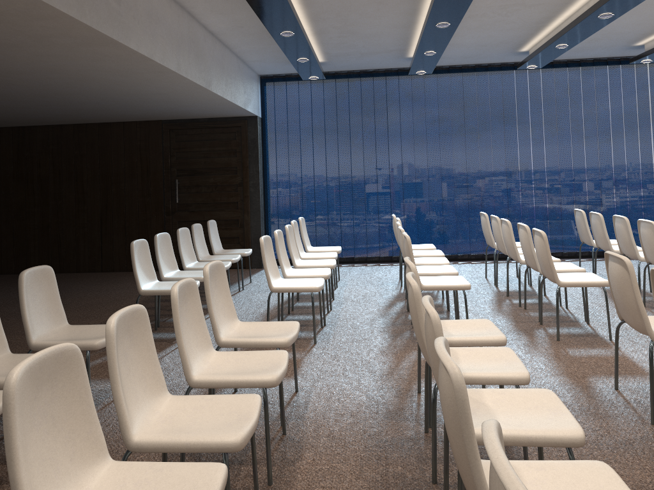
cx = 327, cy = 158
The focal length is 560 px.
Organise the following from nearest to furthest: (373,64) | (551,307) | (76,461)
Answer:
1. (76,461)
2. (551,307)
3. (373,64)

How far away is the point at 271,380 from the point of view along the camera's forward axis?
8.61 ft

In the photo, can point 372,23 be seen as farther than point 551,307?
Yes

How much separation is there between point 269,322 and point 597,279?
2869 mm

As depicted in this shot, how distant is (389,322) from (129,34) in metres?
3.46

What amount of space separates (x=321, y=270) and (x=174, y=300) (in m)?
3.14

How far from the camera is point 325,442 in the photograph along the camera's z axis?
2.97m

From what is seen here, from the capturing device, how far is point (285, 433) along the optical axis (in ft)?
10.1

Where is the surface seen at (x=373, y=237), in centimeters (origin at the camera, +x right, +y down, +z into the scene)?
(75, 127, 905)

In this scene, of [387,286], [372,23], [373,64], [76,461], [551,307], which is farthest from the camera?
[373,64]

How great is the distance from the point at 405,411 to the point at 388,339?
1.50 meters

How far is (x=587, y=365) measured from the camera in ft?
13.1

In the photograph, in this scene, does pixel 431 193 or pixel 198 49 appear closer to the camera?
pixel 198 49

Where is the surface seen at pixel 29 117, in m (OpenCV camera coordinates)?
(-4.37, -0.61, 8.20)

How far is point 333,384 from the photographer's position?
3.80 meters

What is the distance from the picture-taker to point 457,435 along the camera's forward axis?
149cm

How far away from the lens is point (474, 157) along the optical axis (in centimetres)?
897

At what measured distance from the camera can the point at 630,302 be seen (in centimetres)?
320

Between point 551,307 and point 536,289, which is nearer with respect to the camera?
point 551,307

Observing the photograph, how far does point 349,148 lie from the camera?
9139 millimetres

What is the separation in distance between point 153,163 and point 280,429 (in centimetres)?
668

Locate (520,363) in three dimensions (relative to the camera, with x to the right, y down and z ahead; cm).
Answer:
(94, 100, 273)

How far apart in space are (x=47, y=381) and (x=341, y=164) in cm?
749
